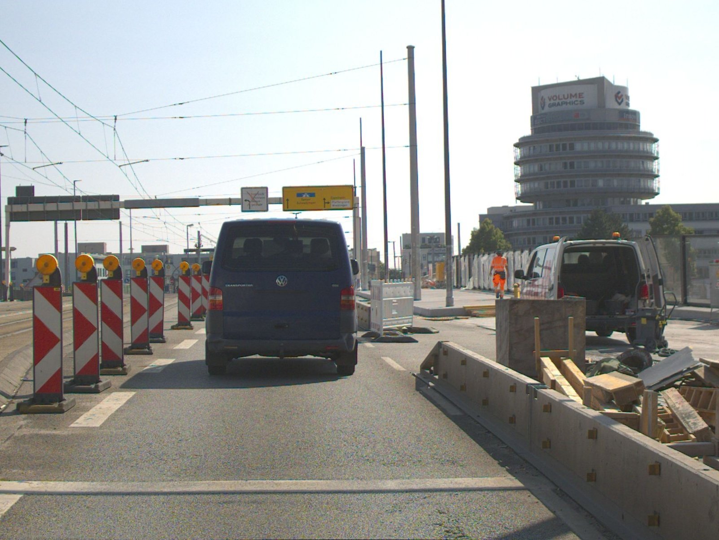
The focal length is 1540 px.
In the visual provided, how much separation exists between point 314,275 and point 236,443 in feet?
19.9

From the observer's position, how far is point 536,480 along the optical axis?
10.4m

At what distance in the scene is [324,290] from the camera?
1808 centimetres

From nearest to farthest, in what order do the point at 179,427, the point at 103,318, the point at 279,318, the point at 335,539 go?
the point at 335,539 → the point at 179,427 → the point at 103,318 → the point at 279,318

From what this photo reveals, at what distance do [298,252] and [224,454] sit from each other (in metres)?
6.68

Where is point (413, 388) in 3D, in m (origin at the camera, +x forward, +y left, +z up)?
(17.60, -0.62, -1.34)

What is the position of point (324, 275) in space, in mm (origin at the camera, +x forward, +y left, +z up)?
(18040, 406, -63)

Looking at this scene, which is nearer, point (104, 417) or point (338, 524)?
point (338, 524)

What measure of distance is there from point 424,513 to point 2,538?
7.96ft

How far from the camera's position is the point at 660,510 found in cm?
758

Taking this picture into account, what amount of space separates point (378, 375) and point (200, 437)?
276 inches

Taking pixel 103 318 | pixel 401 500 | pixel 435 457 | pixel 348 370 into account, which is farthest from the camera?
pixel 348 370

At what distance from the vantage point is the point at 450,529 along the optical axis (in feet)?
28.0

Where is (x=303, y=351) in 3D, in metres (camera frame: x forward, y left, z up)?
(17.93, 0.66, -0.94)

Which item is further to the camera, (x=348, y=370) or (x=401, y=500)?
(x=348, y=370)

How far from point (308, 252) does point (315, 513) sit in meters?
9.11

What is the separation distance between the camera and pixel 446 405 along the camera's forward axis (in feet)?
50.5

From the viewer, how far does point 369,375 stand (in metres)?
19.2

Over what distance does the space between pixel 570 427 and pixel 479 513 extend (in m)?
1.34

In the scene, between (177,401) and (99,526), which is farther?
(177,401)

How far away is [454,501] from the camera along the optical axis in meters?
9.53

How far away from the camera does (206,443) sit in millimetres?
12285

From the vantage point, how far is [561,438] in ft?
34.5
